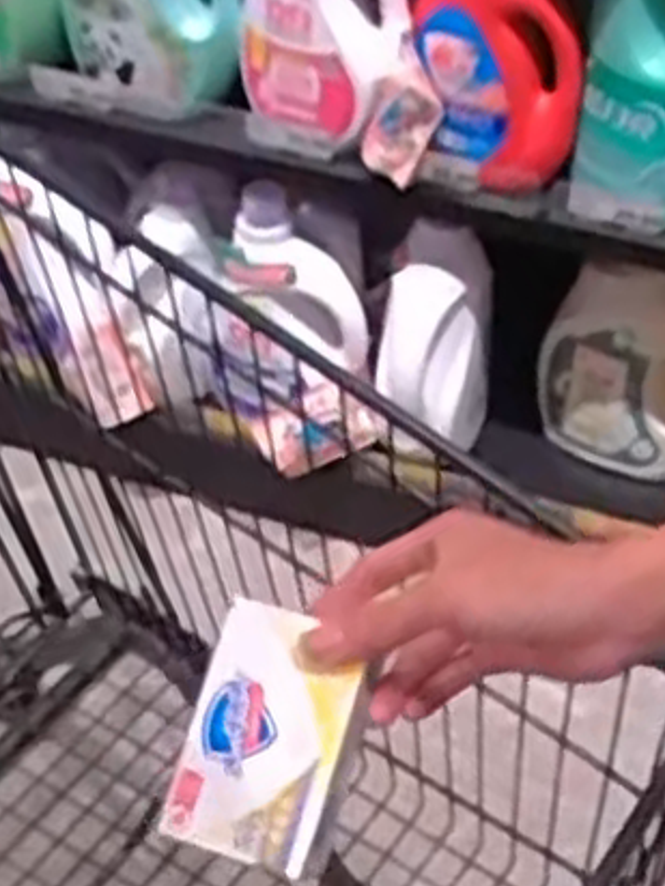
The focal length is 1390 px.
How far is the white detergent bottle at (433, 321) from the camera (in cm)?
166.0
